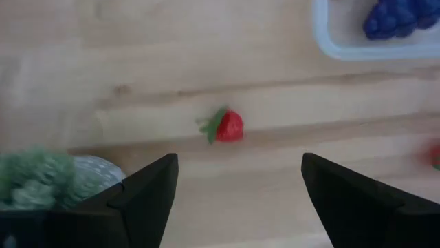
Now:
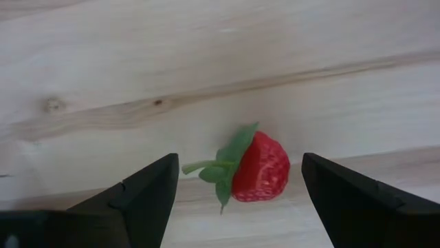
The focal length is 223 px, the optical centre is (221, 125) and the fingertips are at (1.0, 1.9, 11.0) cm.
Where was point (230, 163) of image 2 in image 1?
[215, 123]
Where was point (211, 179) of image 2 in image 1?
[205, 131]
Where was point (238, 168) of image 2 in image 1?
[220, 123]
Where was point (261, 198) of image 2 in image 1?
[230, 137]
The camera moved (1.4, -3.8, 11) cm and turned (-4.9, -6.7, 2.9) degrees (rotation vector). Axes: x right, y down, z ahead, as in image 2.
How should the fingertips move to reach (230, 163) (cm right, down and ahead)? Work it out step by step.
Same point in image 1: (215, 123)
Lens distortion: small
Corrected for the turn = (215, 123) rotated by (4.9, 6.7, -2.9) degrees = (241, 103)
Disparity in y = 103 - 163 = -60 px
Pixels from centre = 103 - 125 = -22 px
Depth = (focal length * move down - pixels from centre * move ahead) / disparity = (223 * (-3.8) - (-22) * 11) / (-60) = (-847.4 - (-242)) / (-60) = -605.4 / (-60) = 10.1 cm
Right of the camera = (x - centre x) * depth / focal length = (230 - 221) * 10.1 / 223 = 0.4 cm
Down from the camera = (y - centre y) * depth / focal length = (163 - 125) * 10.1 / 223 = 1.7 cm
From the fingertips = (right, down, depth) - fingertips = (0.4, 1.7, 10.1) - (1.0, 1.9, 11.0) = (-0.6, -0.2, -0.9) cm
Would closing now pinch that exact spot? yes
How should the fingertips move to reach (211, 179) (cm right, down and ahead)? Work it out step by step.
Same point in image 1: (205, 131)
Lens distortion: small
Corrected for the turn = (205, 131) rotated by (4.9, 6.7, -2.9) degrees = (231, 112)
Disparity in y = 112 - 179 = -67 px
Pixels from centre = 112 - 125 = -13 px
Depth = (focal length * move down - pixels from centre * move ahead) / disparity = (223 * (-3.8) - (-13) * 11) / (-67) = (-847.4 - (-143)) / (-67) = -704.4 / (-67) = 10.5 cm
Right of the camera = (x - centre x) * depth / focal length = (211 - 221) * 10.5 / 223 = -0.5 cm
Down from the camera = (y - centre y) * depth / focal length = (179 - 125) * 10.5 / 223 = 2.5 cm
From the fingertips = (right, down, depth) - fingertips = (-0.5, 2.5, 10.5) - (1.0, 1.9, 11.0) = (-1.5, 0.6, -0.5) cm
Would closing now pinch that exact spot? yes
